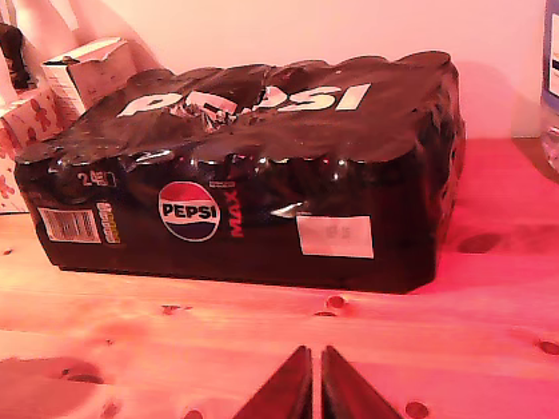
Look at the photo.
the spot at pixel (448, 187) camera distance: 0.535 meters
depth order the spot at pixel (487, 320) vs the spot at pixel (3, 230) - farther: the spot at pixel (3, 230)
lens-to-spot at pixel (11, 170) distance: 0.724 meters
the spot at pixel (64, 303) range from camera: 0.571 meters
